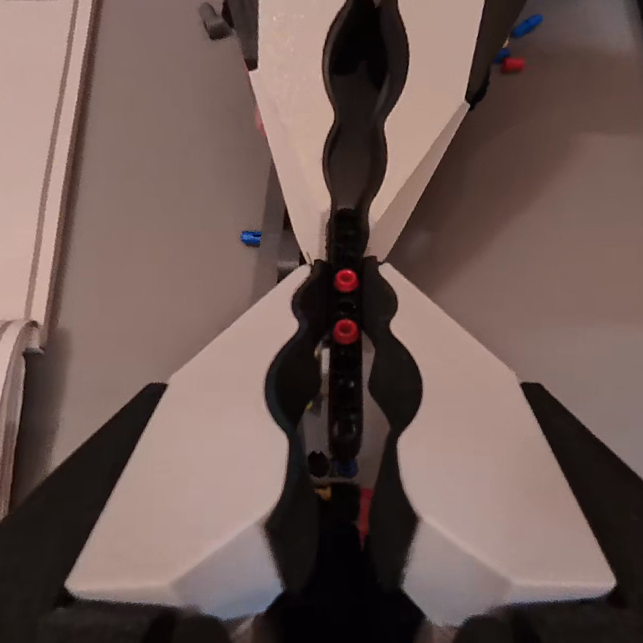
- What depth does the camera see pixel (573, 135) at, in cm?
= 23.7
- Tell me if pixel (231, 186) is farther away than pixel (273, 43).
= Yes
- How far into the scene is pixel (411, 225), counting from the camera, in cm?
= 21.6
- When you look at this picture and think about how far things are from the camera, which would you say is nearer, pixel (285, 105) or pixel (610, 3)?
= pixel (285, 105)
